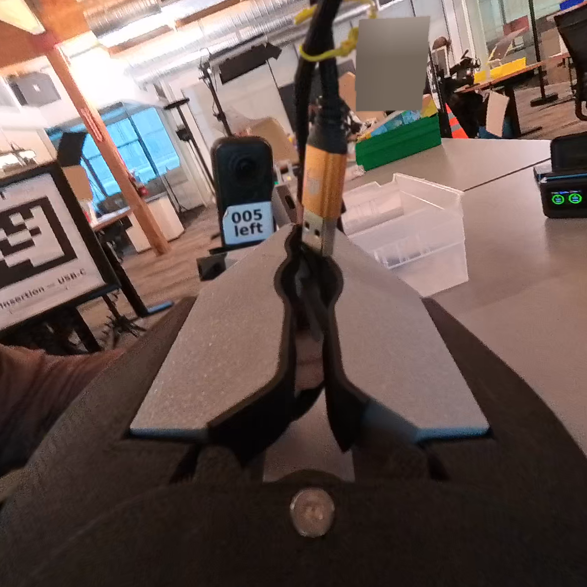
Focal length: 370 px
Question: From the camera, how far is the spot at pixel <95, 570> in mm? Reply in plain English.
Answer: That's 49 millimeters.

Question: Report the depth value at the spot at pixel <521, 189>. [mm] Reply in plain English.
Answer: Approximately 604 millimeters.

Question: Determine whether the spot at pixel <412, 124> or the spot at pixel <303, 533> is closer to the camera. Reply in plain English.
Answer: The spot at pixel <303, 533> is the nearer one.

